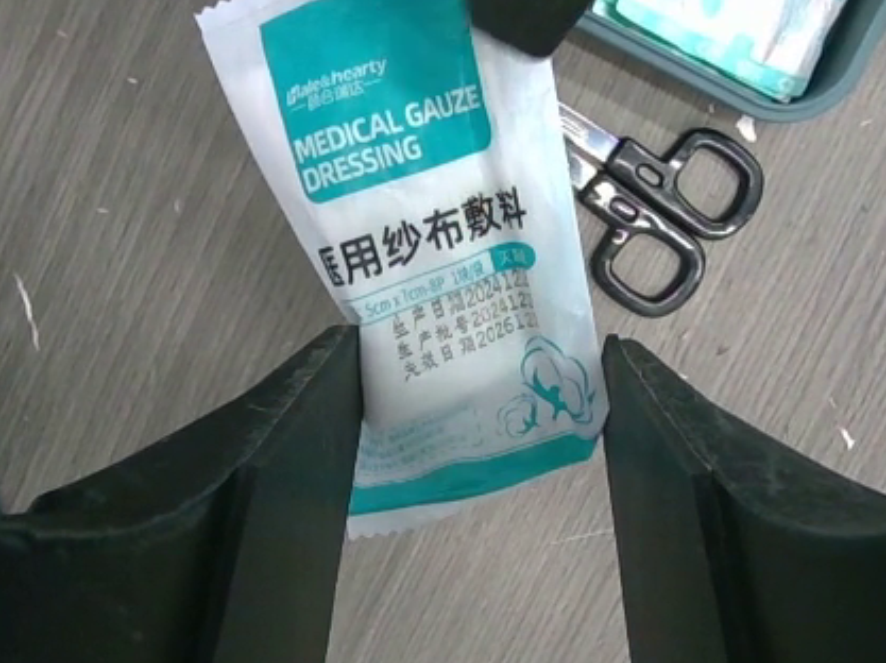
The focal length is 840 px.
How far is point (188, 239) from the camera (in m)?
0.269
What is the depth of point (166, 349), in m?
0.271
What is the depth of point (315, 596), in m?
0.110
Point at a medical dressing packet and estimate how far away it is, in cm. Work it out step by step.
Pixel: (402, 132)
Endpoints: (312, 260), (568, 183)
Span in the image = √((568 − 312)² + (260 − 183)²) = 267 px
Physical span ≈ 4.4 cm
Depth = focal length × physical span ÷ span in the image = 840 × 4.4 ÷ 267 = 13.8 cm
